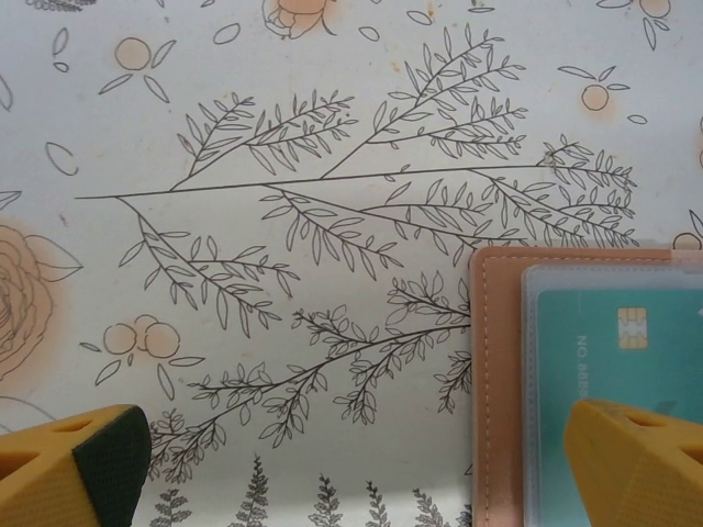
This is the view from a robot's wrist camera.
For this image, determine the depth of the surface at (224, 303). Measure in centimetres. Round it.
Answer:
By my estimate, the surface at (224, 303) is 11 centimeters from the camera.
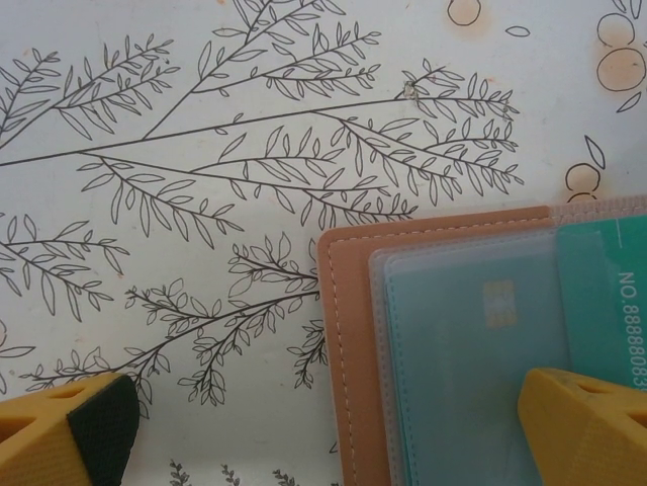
For this image, determine the depth of the surface at (130, 163). Measure in centimetres. Round it.
Answer:
By my estimate, the surface at (130, 163) is 10 centimeters from the camera.
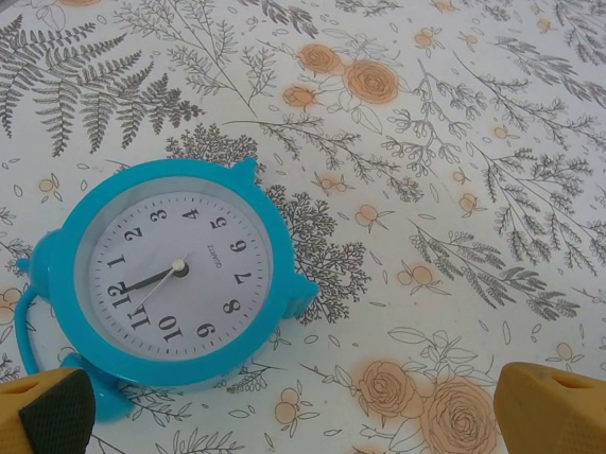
For this image, determine the depth of the surface at (550, 244). Measure in centimetres. Round it.
Answer:
By my estimate, the surface at (550, 244) is 27 centimeters from the camera.
